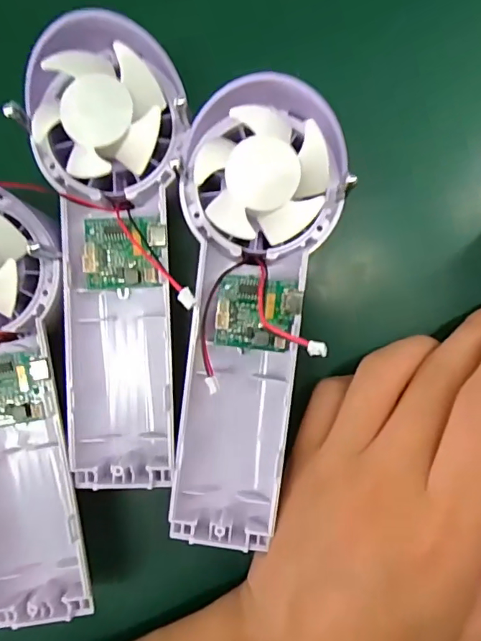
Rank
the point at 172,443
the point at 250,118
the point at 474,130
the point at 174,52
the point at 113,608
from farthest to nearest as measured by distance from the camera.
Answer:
1. the point at 474,130
2. the point at 174,52
3. the point at 113,608
4. the point at 172,443
5. the point at 250,118

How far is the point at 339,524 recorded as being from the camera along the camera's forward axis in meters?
0.17

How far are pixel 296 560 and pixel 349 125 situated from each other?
486 mm

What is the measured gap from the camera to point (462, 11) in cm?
49.3

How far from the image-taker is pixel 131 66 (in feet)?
0.58

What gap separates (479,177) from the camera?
52.8cm

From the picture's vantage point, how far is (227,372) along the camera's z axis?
200mm

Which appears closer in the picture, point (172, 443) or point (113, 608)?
point (172, 443)

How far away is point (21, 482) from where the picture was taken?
0.652 feet

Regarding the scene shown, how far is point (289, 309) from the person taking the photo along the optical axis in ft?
0.63

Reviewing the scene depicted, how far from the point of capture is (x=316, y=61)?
52.2 centimetres

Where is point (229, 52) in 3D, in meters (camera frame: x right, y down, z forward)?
(-0.012, -0.274, 0.499)

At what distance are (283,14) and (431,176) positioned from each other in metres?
0.23

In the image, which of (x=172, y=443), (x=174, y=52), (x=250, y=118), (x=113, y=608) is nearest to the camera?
(x=250, y=118)

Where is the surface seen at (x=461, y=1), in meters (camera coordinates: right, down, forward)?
(0.221, -0.320, 0.490)

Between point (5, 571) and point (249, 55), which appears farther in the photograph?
point (249, 55)

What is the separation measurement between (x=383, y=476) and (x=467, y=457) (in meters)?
0.03

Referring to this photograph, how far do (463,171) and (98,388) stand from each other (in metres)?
0.49

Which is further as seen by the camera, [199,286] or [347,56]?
[347,56]

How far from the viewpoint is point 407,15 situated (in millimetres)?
507

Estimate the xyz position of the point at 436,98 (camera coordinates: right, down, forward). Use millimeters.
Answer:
(211, -238, 525)

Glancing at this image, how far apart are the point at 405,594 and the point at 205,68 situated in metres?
0.49
